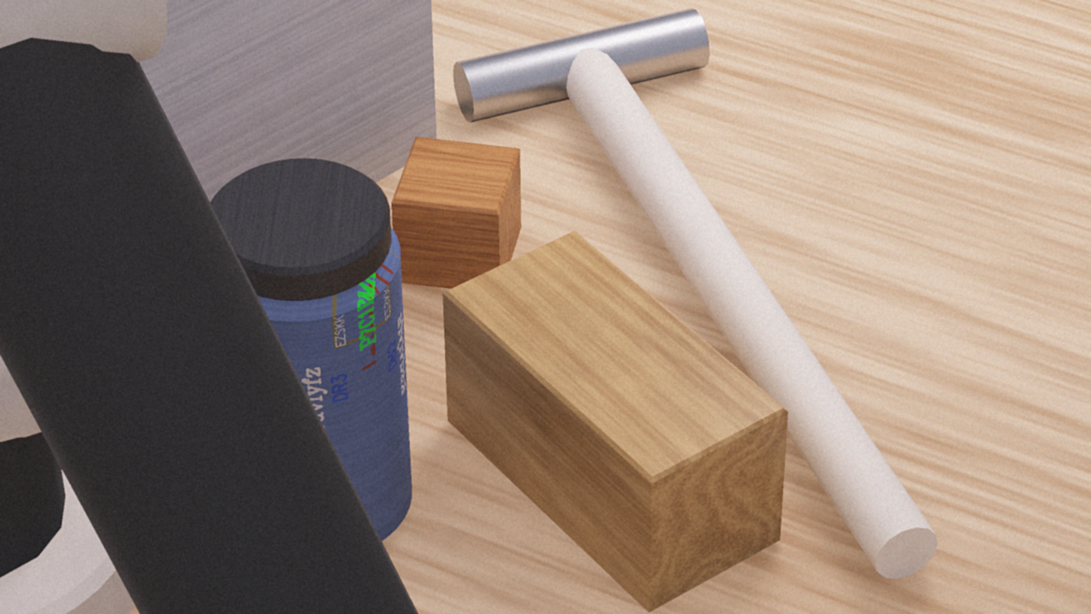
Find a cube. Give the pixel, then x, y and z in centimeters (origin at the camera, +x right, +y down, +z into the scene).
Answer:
(456, 211), at (-3.5, -3.8, 118.6)

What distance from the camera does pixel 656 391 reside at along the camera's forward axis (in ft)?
3.503

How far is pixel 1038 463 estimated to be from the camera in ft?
3.726

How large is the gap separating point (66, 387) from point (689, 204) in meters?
0.447

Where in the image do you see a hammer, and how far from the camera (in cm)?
[707,252], 119.4 cm

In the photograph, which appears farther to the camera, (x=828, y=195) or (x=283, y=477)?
(x=828, y=195)

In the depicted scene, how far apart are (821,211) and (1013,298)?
0.093 meters

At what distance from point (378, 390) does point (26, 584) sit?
0.457 ft

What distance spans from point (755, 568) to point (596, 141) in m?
0.262

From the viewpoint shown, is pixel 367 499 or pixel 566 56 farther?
pixel 566 56

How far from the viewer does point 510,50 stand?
4.253 feet

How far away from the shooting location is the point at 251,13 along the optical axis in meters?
1.164

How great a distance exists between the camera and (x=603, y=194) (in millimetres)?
1261

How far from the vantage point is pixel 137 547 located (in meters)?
0.832

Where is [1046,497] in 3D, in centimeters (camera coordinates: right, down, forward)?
(18.7, 7.1, 112.2)

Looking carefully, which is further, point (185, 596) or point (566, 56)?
point (566, 56)

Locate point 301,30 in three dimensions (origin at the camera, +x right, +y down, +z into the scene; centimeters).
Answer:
(-9.7, -11.0, 118.9)

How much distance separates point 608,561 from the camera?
1087 mm

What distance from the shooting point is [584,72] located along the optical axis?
128.6cm
